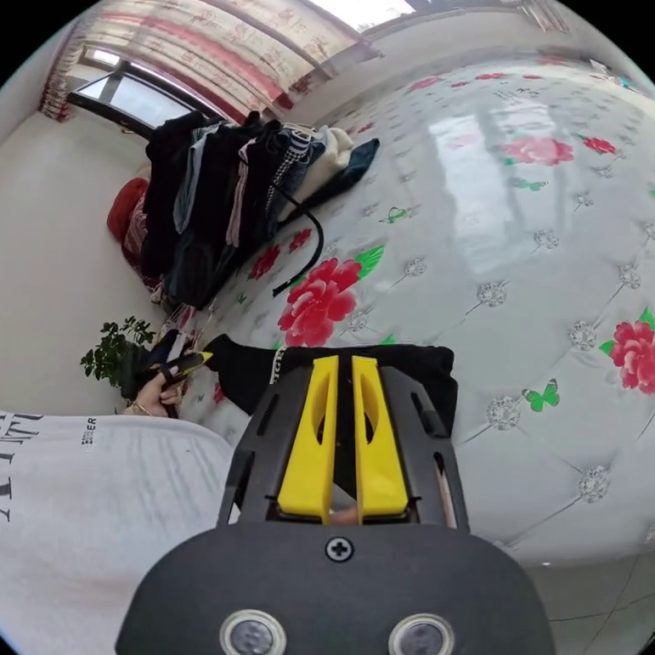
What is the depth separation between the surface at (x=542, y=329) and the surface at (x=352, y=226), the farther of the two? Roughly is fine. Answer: 33 centimetres
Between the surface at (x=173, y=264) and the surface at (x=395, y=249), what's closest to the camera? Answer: The surface at (x=395, y=249)
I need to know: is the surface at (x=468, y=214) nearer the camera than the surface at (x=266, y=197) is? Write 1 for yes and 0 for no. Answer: 1
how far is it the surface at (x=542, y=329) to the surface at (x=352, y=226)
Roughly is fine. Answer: 44 centimetres
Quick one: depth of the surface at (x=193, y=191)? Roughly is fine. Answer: 58 centimetres
